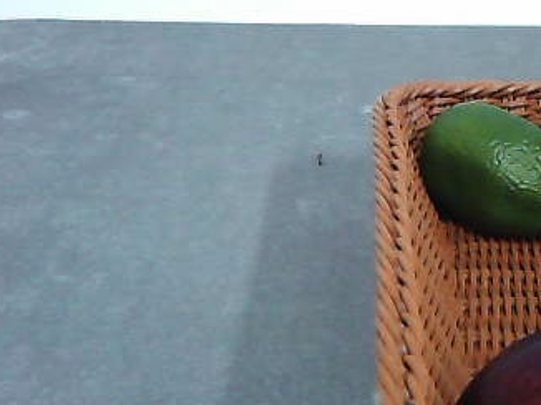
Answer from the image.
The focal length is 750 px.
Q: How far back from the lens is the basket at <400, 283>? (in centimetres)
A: 24.4 cm
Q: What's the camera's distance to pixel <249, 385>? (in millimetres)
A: 301 mm
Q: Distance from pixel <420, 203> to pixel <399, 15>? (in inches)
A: 16.1 in
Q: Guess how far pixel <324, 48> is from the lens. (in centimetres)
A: 65.9 cm
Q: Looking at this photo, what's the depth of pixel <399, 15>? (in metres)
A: 0.697 m
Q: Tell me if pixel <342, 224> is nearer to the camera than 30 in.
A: yep
